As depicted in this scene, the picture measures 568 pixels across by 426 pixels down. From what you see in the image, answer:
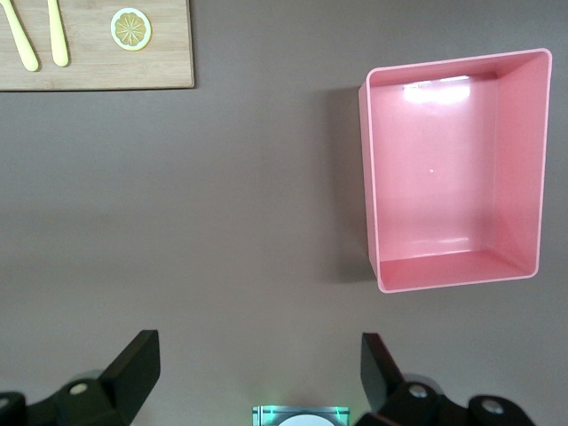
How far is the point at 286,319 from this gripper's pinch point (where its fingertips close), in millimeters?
494

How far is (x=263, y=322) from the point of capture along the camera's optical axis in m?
0.641

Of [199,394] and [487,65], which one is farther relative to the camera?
[199,394]

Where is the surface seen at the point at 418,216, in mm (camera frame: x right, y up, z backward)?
(228, -3, -590)

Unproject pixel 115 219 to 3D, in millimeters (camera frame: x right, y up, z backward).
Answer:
(-296, -9, -595)

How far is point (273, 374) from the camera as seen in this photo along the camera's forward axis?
66.8 cm

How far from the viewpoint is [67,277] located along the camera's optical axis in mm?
621

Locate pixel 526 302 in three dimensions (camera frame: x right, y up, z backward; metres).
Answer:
(0.445, -0.162, -0.629)

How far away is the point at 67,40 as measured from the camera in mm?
519

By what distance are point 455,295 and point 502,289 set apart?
3.39 inches

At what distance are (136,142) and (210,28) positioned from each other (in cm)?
21.5

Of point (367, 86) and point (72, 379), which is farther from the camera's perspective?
point (72, 379)

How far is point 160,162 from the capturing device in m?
0.571

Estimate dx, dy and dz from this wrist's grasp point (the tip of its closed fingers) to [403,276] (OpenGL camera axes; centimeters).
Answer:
(19.8, -4.0, -38.5)

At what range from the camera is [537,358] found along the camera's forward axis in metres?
0.657

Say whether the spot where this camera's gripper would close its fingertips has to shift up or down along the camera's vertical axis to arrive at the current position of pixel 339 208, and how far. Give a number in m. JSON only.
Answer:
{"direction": "up", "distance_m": 0.071}

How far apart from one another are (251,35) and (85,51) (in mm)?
256

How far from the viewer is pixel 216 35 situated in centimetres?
52.5

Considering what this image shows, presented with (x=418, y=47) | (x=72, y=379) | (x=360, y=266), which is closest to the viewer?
(x=418, y=47)

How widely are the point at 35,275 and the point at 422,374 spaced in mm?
755

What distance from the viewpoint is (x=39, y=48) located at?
522 millimetres

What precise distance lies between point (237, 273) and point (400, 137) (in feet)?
1.196

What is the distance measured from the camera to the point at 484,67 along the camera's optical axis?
0.499 m

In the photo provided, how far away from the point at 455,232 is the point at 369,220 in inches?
6.51

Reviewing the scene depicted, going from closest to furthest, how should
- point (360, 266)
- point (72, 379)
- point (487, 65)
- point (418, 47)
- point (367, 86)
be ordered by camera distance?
point (367, 86) < point (487, 65) < point (418, 47) < point (360, 266) < point (72, 379)

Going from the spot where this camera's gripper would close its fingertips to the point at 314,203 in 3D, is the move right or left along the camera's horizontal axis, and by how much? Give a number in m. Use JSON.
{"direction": "right", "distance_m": 0.059}

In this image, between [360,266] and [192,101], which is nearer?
[192,101]
